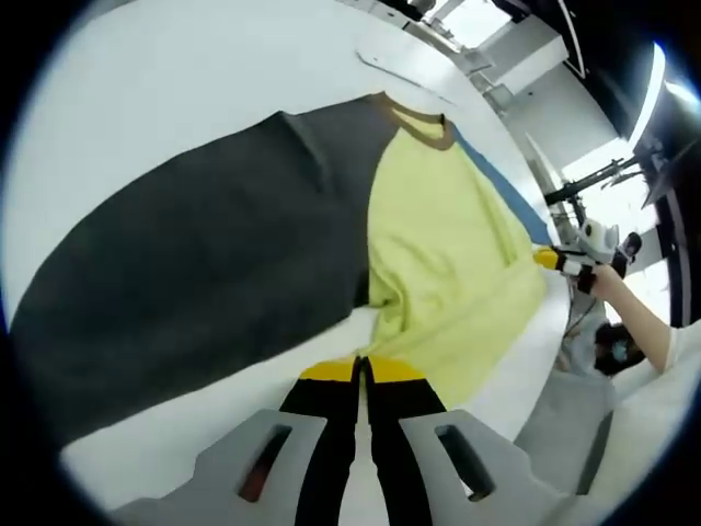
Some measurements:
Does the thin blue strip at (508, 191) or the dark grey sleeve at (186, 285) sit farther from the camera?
The thin blue strip

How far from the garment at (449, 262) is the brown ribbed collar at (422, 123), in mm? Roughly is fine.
187 millimeters

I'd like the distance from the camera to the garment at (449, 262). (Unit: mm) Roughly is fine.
184 millimeters

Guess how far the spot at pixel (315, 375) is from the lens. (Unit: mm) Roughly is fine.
90 millimeters

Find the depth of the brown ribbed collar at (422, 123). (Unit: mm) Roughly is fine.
252 millimeters

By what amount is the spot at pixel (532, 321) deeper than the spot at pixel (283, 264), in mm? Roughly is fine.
152 millimeters

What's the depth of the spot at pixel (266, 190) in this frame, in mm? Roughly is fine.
122 millimeters

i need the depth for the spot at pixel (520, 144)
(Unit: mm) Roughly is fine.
3384 millimeters

